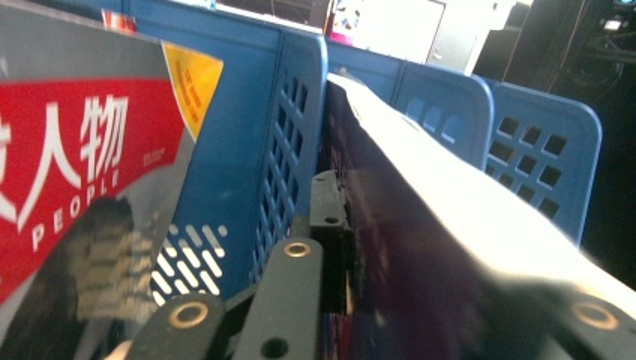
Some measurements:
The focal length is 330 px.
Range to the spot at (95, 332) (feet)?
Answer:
0.4 ft
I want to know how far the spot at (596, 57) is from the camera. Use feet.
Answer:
4.1 ft
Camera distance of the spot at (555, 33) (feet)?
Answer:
4.1 ft
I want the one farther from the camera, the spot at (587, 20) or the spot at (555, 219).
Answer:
The spot at (587, 20)
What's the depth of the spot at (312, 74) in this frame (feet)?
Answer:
0.4 ft
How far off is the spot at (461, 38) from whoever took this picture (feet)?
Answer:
13.9 ft
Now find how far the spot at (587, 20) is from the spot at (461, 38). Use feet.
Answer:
11.1 ft
